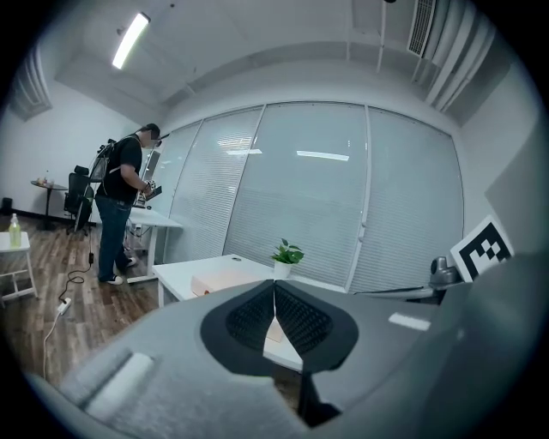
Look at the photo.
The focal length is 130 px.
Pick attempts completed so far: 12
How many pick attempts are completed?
12 pick attempts have been completed so far.

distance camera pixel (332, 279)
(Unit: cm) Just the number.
87.5

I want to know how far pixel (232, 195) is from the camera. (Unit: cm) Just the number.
124.1

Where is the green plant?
The green plant is in a white pot on the white table.

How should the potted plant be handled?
Grip the pot, keep it upright

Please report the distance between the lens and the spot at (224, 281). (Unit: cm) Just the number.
38.0

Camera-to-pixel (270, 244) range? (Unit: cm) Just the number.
105.5

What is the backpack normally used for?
Carrying belongings

